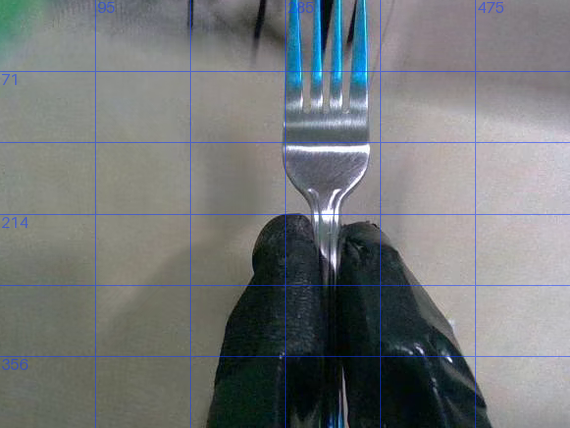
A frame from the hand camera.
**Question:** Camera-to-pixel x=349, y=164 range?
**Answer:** approx. 10.9 centimetres

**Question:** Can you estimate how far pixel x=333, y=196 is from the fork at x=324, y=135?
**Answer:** approx. 1.8 centimetres

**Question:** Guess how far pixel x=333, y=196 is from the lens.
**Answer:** approx. 10.6 centimetres

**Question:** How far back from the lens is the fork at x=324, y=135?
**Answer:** approx. 11.2 centimetres

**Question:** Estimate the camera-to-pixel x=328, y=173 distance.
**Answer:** approx. 10.9 centimetres

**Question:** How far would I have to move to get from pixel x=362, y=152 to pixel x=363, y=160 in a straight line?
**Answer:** approx. 0.3 centimetres

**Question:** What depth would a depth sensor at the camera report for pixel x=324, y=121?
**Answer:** approx. 11.3 centimetres

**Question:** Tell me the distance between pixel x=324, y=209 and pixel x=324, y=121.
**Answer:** approx. 2.7 centimetres

